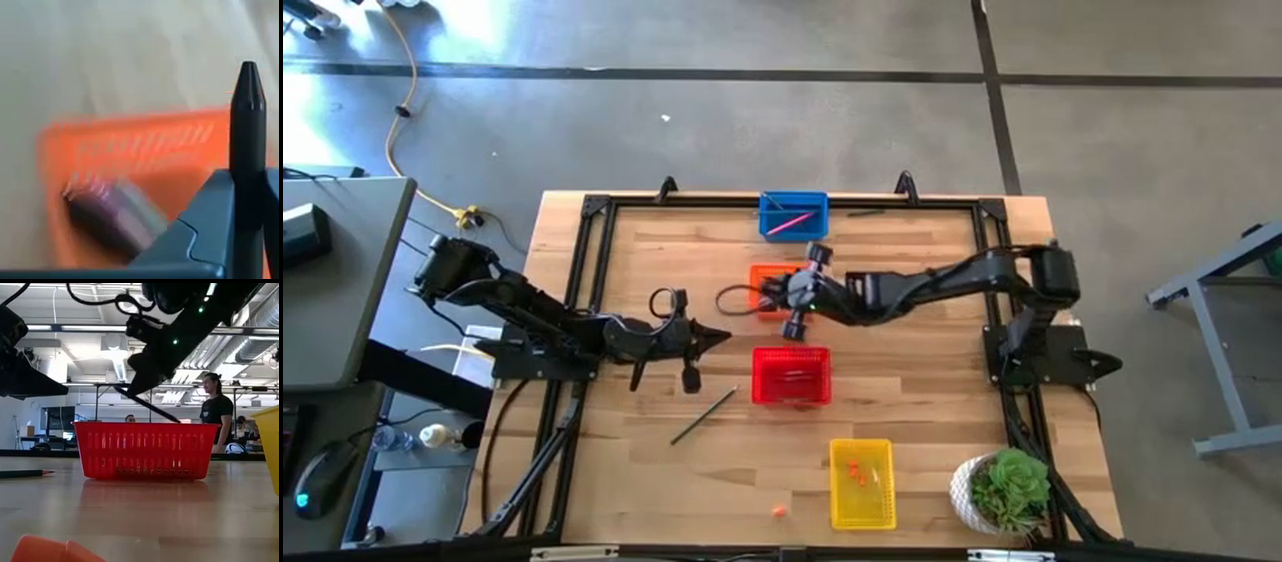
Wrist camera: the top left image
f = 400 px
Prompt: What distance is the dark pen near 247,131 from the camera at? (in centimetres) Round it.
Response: It's 10 cm away.

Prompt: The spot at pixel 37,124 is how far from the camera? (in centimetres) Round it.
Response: The depth is 24 cm.

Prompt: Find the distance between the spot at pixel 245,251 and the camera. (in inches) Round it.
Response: Around 4 in.

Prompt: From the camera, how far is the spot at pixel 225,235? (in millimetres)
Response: Estimated at 67 mm.

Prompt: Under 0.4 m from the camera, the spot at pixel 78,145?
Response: yes

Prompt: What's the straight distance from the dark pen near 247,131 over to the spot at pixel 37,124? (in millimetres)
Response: Estimated: 166 mm.

